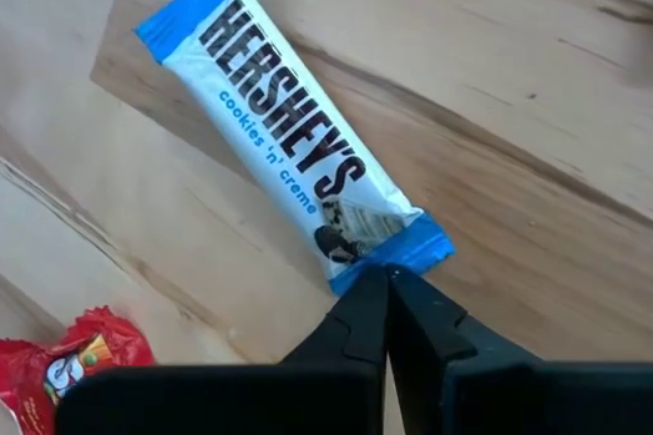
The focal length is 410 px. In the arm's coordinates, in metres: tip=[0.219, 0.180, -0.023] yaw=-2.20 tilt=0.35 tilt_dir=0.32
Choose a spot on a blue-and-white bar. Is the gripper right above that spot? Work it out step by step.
Blue-and-white bar: pixel (282, 135)
Spot straight below the gripper: (391, 279)
Error right in the image ~ -0.024 m
Error up in the image ~ 0.038 m
Image right, in the arm's axes = (cos(yaw), sin(yaw)) = (cos(-2.20), sin(-2.20)) = (-0.589, -0.808)
Image up, in the arm's axes = (-sin(yaw), cos(yaw)) = (0.808, -0.589)
Move = error right * image right + error up * image up = -0.024 * (-0.589, -0.808) + 0.038 * (0.808, -0.589) = (0.045, -0.003) m
New position = tip + move = (0.219, 0.180) + (0.045, -0.003) = (0.264, 0.177) m
Distance to move = sqrt(0.045**2 + (-0.003)**2) = 0.045 m
Lined up (within 0.02 m)? 0.045 >= 0.02, so no
